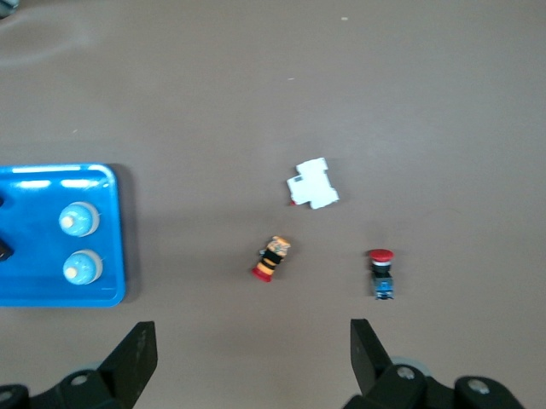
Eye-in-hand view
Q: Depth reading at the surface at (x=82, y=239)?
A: 62.1 centimeters.
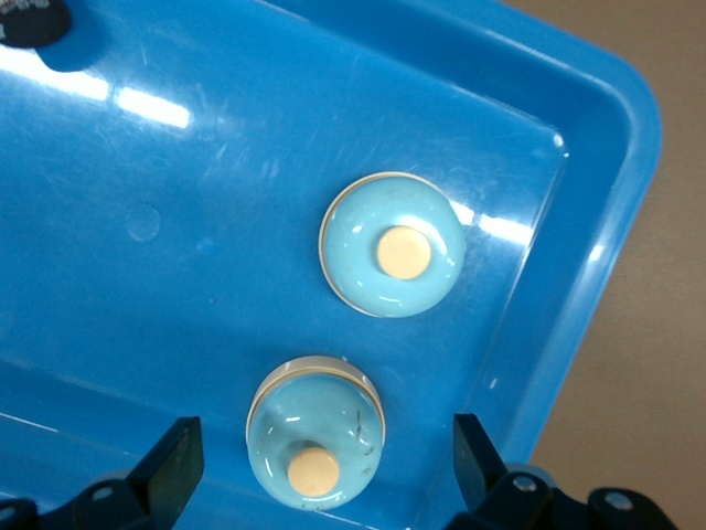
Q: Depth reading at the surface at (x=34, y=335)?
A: 19.4 centimeters.
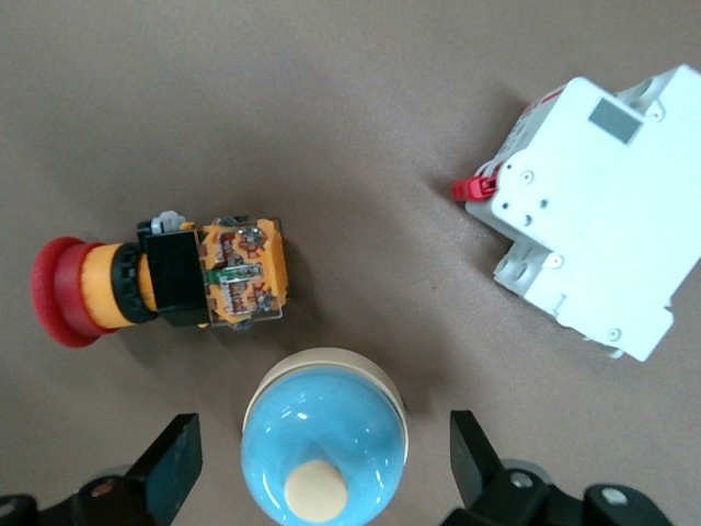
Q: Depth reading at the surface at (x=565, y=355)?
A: 16.2 centimeters.
